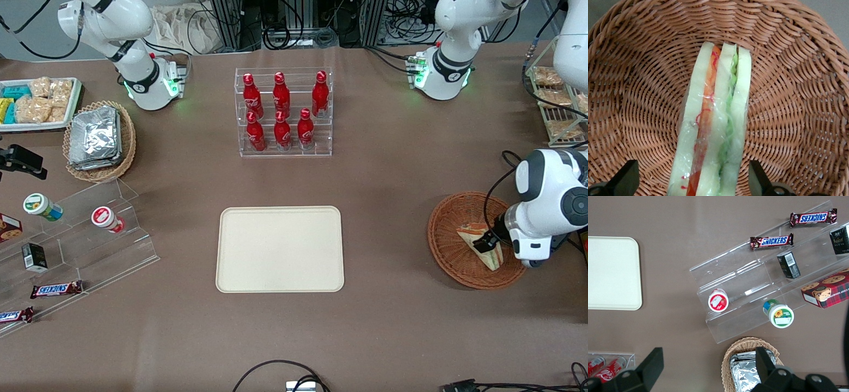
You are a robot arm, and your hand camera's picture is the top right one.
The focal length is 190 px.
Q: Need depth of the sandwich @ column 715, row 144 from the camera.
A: The depth is 13.8 centimeters.
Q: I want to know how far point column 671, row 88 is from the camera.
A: Its depth is about 21.4 centimeters.
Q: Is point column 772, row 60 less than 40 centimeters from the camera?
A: yep
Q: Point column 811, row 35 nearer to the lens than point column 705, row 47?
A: yep
